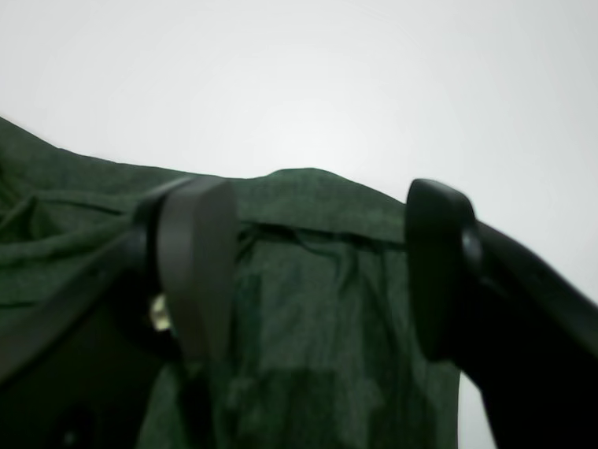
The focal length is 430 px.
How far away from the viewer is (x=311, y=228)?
0.689ft

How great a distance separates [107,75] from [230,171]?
3.12 inches

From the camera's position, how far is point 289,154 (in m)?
0.227

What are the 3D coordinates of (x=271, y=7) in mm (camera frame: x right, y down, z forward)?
(-14, -115, 235)

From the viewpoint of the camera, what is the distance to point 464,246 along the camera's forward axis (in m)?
0.079

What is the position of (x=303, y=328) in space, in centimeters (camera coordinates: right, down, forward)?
(0.3, 5.2, 21.3)

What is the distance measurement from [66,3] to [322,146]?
0.151 m

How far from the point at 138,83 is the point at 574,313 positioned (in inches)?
8.92

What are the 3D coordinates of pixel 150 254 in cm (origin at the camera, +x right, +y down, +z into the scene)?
(-2.7, 0.6, 8.4)

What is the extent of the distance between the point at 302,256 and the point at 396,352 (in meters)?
0.068

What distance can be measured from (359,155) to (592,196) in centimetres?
13.1

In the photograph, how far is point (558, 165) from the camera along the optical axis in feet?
0.738

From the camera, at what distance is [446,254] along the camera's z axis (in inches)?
3.38

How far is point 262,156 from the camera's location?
0.745 ft

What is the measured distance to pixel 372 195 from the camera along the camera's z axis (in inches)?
8.45

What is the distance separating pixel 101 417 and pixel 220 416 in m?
0.147

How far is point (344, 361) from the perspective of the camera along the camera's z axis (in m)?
0.210

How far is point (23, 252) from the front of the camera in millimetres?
194
